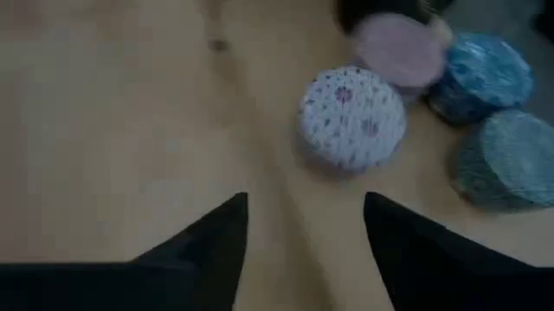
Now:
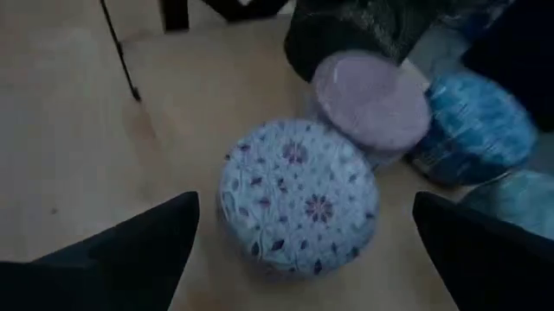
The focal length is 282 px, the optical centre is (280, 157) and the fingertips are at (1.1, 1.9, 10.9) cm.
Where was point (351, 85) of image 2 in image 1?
[385, 41]
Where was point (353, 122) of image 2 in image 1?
[385, 68]
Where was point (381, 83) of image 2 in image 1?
[407, 40]
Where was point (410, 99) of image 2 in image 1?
[429, 53]
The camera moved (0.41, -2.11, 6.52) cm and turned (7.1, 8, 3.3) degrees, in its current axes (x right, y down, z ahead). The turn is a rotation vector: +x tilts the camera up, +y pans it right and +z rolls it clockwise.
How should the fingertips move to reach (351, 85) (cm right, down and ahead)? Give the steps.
Same point in image 1: (385, 41)
Lens distortion: small
Corrected for the turn = (385, 41) rotated by (-7.1, -8, -3.3) degrees = (334, 79)
Parallax in x = 334 - 351 = -17 px
Pixels from centre = 334 - 280 = 54 px
Depth = (focal length * move right - pixels from centre * move ahead) / parallax = (282 * 0.41 - 54 * 6.52) / (-17) = (115.62 - 352.08) / (-17) = -236.46 / (-17) = 13.9 cm
Right of the camera = (x - centre x) * depth / focal length = (351 - 280) * 13.9 / 282 = 3.5 cm
Down from the camera = (y - centre y) * depth / focal length = (85 - 157) * 13.9 / 282 = -3.5 cm
Offset = (right, down, depth) - fingertips = (3.5, -3.5, 13.9) - (1.1, 1.9, 10.9) = (2.4, -5.4, 3.0) cm
Is that point where the fingertips would close? no
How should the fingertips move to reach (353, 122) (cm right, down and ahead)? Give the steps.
Same point in image 1: (385, 68)
Lens distortion: small
Corrected for the turn = (385, 68) rotated by (-7.1, -8, -3.3) degrees = (336, 103)
Parallax in y = 103 - 122 = -19 px
Pixels from centre = 103 - 157 = -54 px
Depth = (focal length * move down - pixels from centre * move ahead) / parallax = (282 * (-2.11) - (-54) * 6.52) / (-19) = (-595.02 - (-352.08)) / (-19) = -242.94 / (-19) = 12.8 cm
Right of the camera = (x - centre x) * depth / focal length = (353 - 280) * 12.8 / 282 = 3.3 cm
Down from the camera = (y - centre y) * depth / focal length = (122 - 157) * 12.8 / 282 = -1.6 cm
Offset = (right, down, depth) - fingertips = (3.3, -1.6, 12.8) - (1.1, 1.9, 10.9) = (2.2, -3.5, 1.9) cm
Is that point where the fingertips would close? no
